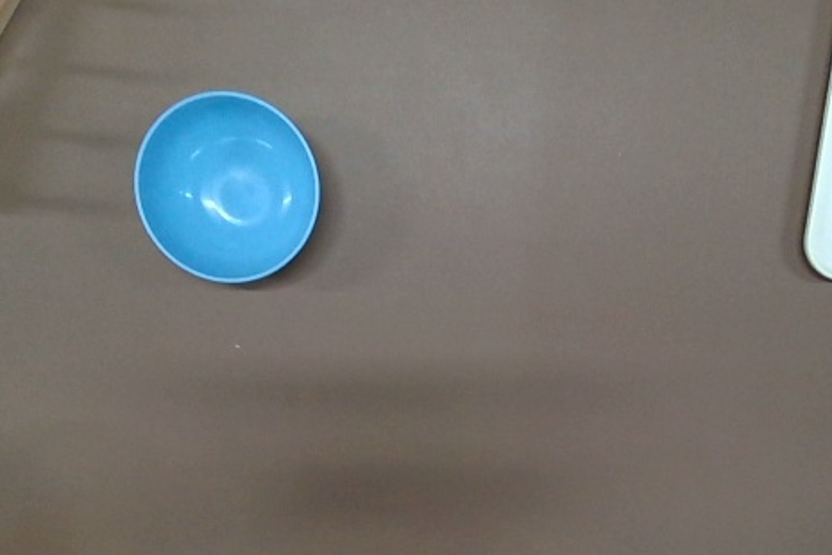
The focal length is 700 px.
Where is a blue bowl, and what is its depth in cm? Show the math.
Position in the image: (226, 181)
Opposite edges: (227, 92), (227, 281)
Apparent size = 281 - 92 = 189 px
Actual size ~ 13.5 cm
Distance from the camera = focal length * actual size / apparent size = 700 * 13.5 / 189 = 50.0 cm
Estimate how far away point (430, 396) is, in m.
0.583
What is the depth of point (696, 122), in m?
0.537
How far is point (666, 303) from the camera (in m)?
0.566
